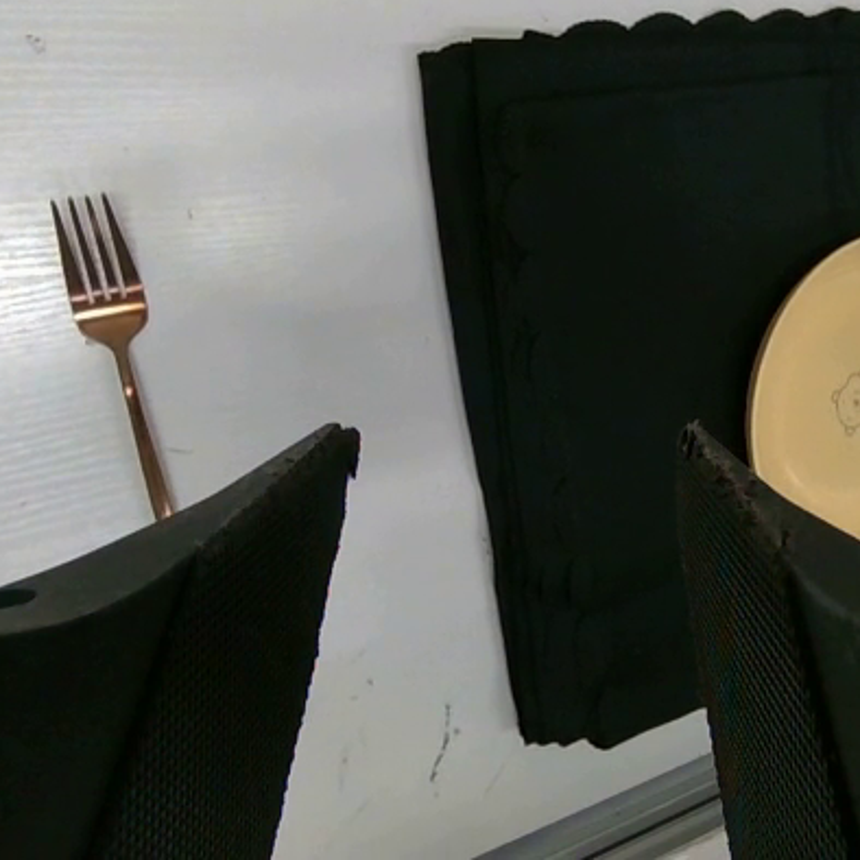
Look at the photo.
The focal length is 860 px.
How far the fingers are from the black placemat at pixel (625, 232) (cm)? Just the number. 29.1
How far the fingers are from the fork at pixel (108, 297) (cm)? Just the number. 25.5
